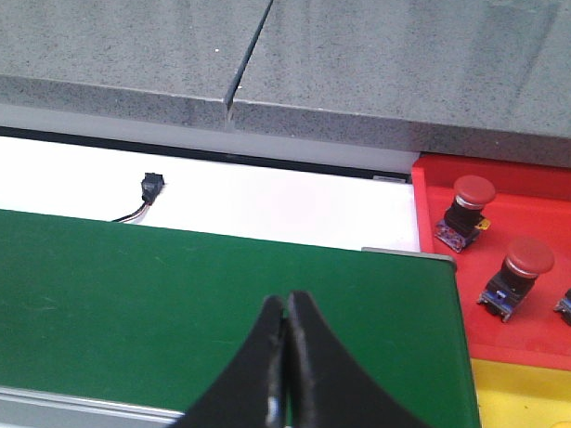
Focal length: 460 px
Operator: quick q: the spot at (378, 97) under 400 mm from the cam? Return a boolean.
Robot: false
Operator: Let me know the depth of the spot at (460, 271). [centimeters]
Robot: Around 46.0 cm.
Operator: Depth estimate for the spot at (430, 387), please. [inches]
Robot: 12.2 in, roughly.
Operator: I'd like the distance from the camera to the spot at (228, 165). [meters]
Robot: Its depth is about 0.560 m.
